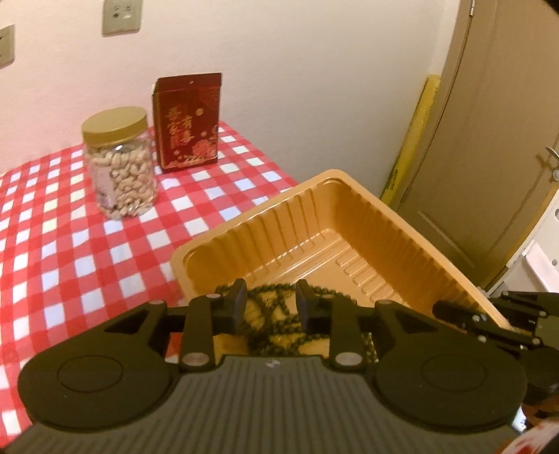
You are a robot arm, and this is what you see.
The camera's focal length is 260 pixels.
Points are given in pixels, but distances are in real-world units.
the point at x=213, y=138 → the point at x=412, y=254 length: 35.4 cm
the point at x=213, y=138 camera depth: 42.4 cm
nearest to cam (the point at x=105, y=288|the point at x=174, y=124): the point at x=105, y=288
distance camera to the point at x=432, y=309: 20.0 cm
